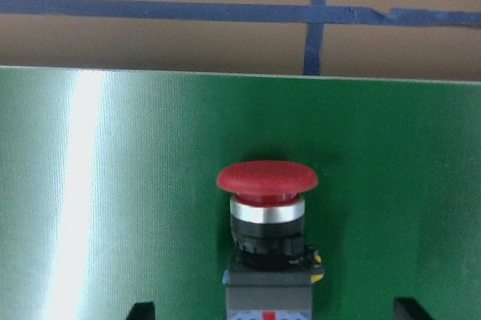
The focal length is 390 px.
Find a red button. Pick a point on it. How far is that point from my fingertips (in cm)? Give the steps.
Where the fingertips would meet: at (271, 307), depth: about 16.0 cm
Red button: at (271, 183), depth: about 15.1 cm
Forward = object depth - fingertip depth = 15.1 - 16.0 = -0.9 cm
Right of the fingertips: about -0.1 cm
Down from the fingertips: about -5.1 cm
Total distance = sqrt(forward^2 + right^2 + down^2) = sqrt((-0.9)^2 + (-0.1)^2 + (-5.1)^2) = 5.2 cm
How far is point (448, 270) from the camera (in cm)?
17.5
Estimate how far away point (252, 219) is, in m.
0.154
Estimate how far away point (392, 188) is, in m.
0.172
